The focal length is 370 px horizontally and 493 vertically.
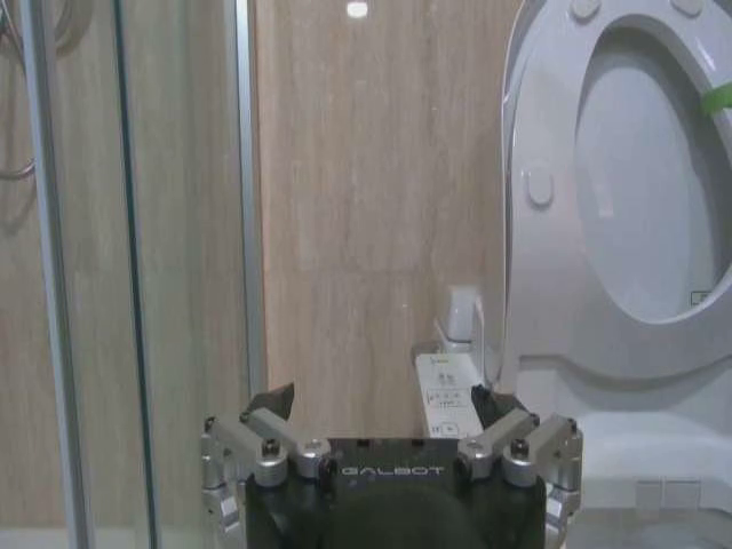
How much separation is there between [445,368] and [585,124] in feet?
1.084

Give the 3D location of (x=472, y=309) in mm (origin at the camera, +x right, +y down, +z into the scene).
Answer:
(179, 39, 647)

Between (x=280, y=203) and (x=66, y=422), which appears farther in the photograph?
(x=280, y=203)

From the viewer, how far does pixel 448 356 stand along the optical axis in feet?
1.973

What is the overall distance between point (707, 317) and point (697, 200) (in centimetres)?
13.2

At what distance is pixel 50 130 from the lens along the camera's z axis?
33.5cm

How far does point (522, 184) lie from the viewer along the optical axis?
45.6 cm

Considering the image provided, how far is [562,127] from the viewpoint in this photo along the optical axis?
469mm

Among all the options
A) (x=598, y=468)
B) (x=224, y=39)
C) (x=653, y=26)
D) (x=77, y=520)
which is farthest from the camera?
(x=224, y=39)

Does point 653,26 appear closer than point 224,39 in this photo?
Yes

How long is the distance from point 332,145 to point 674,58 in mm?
568

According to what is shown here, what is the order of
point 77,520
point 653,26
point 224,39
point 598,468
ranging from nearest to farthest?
point 77,520 < point 598,468 < point 653,26 < point 224,39

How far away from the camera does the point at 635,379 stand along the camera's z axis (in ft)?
1.494

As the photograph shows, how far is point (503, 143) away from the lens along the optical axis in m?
0.475

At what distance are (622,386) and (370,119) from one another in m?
0.573

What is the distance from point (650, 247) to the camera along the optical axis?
1.655 feet

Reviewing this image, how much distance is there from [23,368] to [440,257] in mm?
924

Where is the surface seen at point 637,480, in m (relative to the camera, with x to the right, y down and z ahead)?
(0.305, 0.172, 0.420)

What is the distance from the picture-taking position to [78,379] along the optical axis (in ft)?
1.226

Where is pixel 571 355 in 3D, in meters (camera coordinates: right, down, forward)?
(0.254, 0.071, 0.466)

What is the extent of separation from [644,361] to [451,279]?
402 millimetres

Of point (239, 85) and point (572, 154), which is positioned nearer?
point (572, 154)

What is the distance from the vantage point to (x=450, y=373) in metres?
0.559
